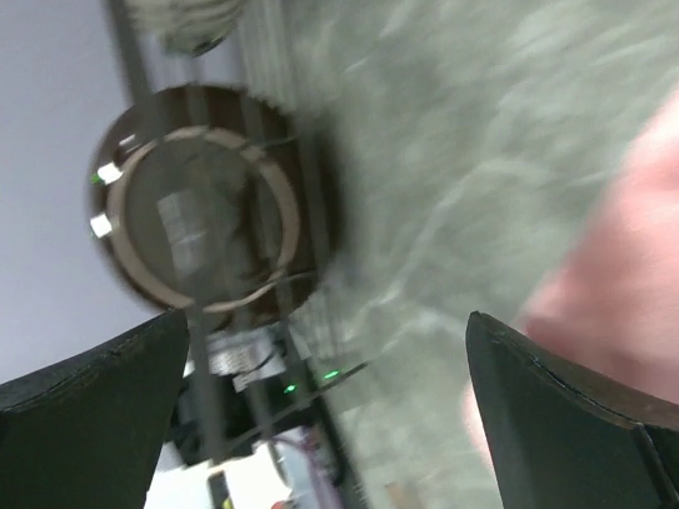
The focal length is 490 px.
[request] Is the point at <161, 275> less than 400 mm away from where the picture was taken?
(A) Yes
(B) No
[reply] A
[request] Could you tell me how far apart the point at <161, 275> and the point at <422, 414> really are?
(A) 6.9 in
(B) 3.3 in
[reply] A
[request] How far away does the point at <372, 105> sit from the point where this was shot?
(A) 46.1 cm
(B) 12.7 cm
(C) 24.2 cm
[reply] C
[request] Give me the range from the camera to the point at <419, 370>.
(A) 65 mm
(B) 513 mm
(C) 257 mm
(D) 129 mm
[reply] C
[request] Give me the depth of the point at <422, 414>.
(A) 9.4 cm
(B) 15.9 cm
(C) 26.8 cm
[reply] C
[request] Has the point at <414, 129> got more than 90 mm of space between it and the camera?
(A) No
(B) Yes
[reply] B
